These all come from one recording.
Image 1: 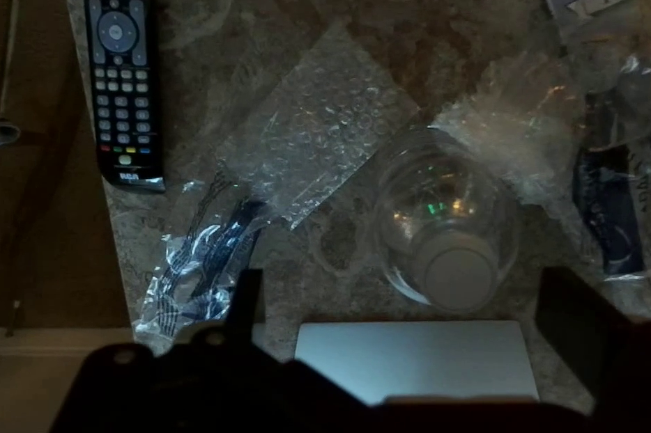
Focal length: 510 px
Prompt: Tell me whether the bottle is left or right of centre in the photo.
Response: right

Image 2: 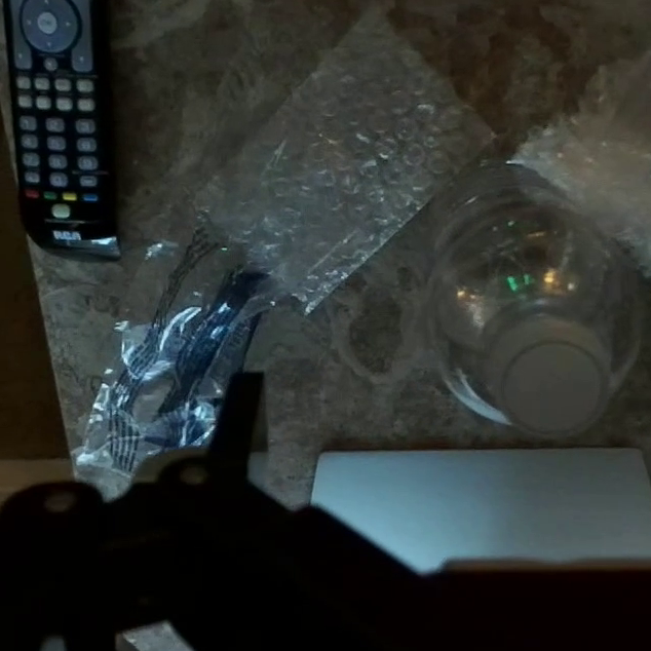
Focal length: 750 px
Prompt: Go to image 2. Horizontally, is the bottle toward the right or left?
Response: right

